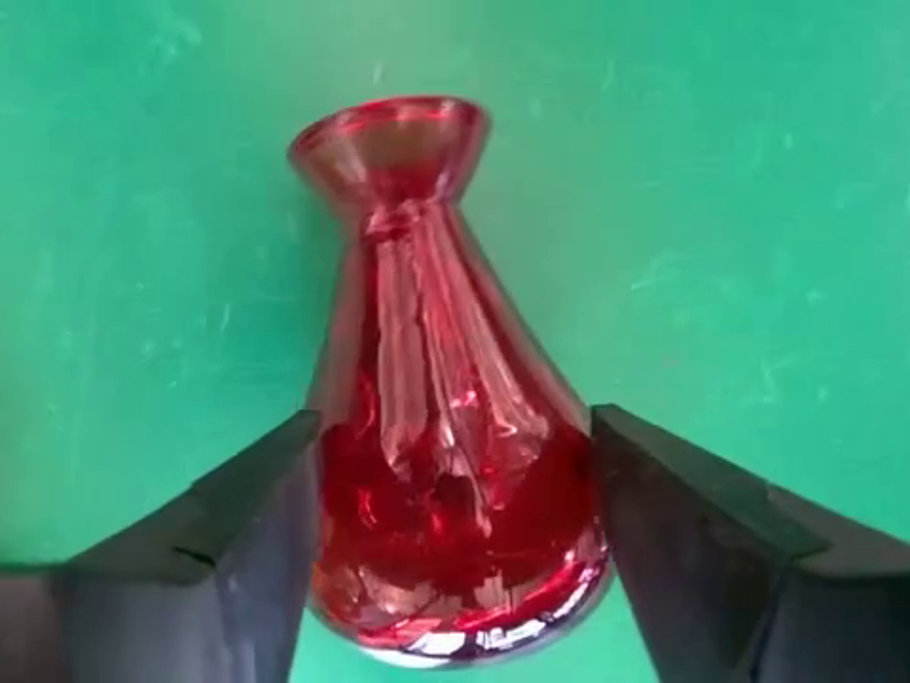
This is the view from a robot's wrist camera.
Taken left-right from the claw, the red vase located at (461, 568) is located 0.1 cm to the right.
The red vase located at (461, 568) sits 9.2 cm from the camera.
